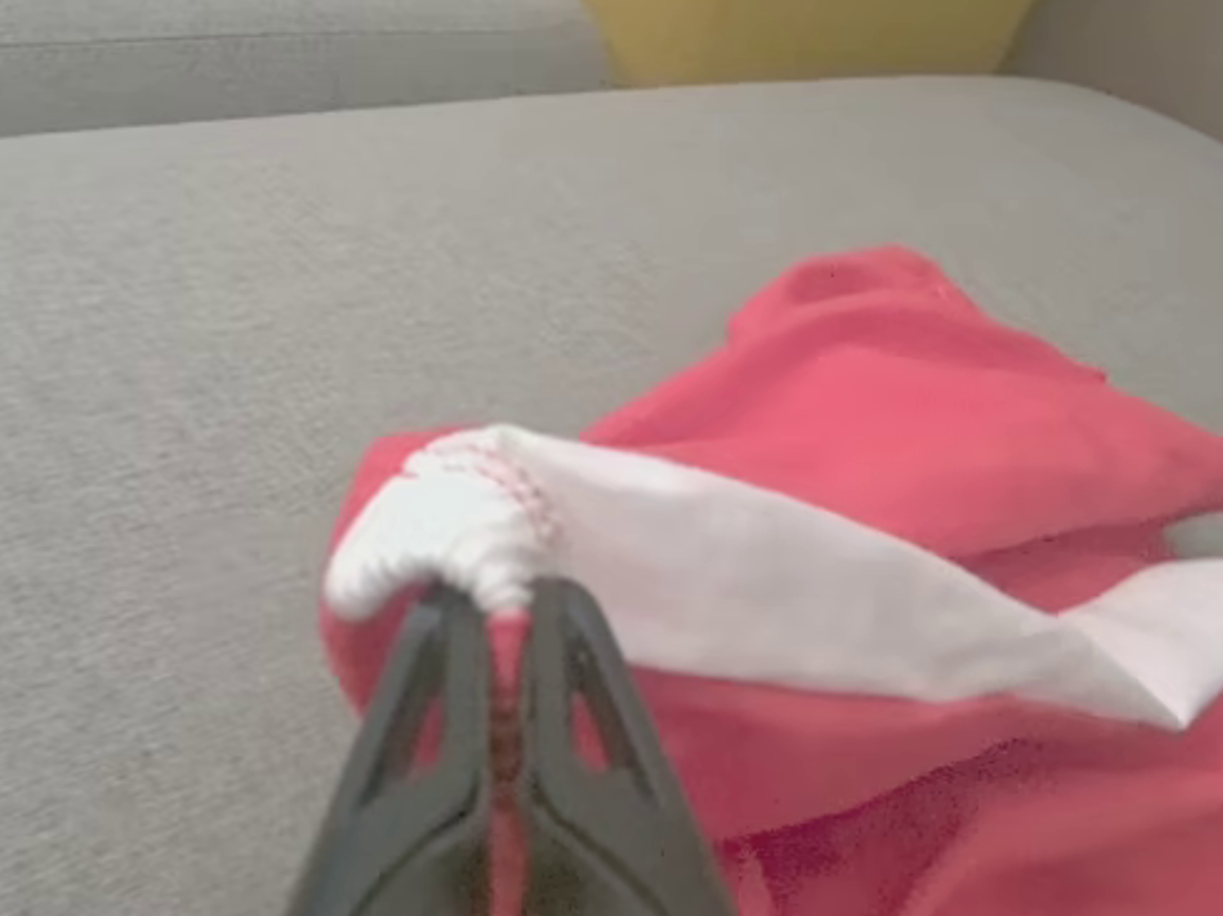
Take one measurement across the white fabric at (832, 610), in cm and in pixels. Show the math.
True span: about 1.9 cm
Opposite edges: (820, 689), (848, 519)
Span in the image = sqrt((848 - 820)^2 + (689 - 519)^2) = 172 px
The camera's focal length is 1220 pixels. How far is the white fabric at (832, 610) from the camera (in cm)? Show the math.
Depth = focal length * true span / span in the image = 1220 * 1.9 / 172 = 13.5 cm
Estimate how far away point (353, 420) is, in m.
0.297
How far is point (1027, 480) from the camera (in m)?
0.244
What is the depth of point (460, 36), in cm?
64.6
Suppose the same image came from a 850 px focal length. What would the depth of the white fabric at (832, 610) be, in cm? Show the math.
Depth = focal length * true span / span in the image = 850 * 1.9 / 172 = 9.4 cm
